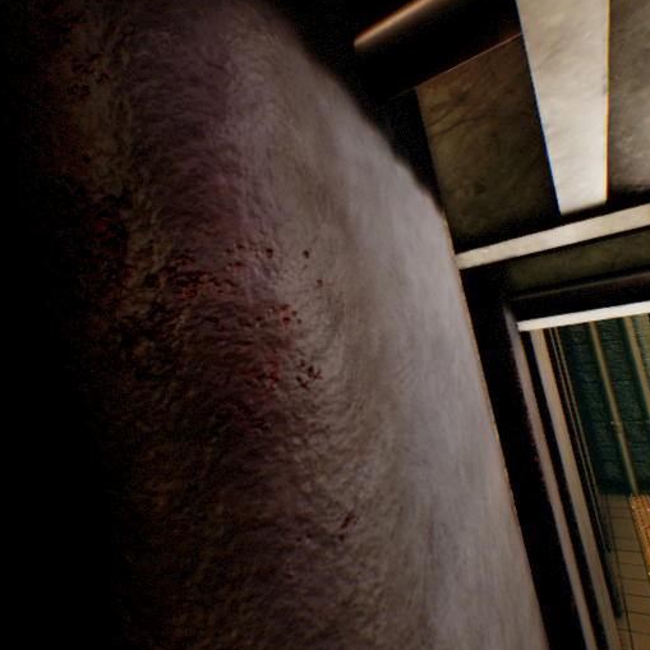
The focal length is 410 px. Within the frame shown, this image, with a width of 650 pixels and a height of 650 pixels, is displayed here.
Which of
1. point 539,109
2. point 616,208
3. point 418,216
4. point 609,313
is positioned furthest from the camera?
point 609,313

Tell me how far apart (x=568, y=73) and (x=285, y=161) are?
704 millimetres

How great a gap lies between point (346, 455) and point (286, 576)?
0.67ft

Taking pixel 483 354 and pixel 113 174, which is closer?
pixel 113 174

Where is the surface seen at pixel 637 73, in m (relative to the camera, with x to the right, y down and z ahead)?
(1.16, -0.94, 1.55)

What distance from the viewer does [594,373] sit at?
28.1 ft

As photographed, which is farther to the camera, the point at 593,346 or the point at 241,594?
the point at 593,346

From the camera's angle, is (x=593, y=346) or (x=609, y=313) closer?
(x=609, y=313)

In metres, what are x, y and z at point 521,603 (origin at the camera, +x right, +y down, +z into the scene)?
(0.65, 0.93, 1.50)

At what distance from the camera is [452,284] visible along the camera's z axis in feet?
5.16

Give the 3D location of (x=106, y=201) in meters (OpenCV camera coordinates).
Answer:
(-0.35, -0.20, 0.61)

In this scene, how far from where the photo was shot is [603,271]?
287cm

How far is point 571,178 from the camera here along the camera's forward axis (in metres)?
1.36

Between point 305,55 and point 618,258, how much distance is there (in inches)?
110

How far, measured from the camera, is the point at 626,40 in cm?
155

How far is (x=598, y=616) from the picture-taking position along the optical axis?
12.2ft

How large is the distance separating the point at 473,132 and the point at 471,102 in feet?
0.43

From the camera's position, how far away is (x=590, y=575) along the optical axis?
12.6 feet

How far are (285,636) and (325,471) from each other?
0.79 ft

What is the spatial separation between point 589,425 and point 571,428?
399 centimetres

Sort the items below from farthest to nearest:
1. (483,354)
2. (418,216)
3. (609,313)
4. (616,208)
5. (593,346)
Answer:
1. (593,346)
2. (609,313)
3. (483,354)
4. (616,208)
5. (418,216)

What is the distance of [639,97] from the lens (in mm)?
1562

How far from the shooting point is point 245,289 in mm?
655
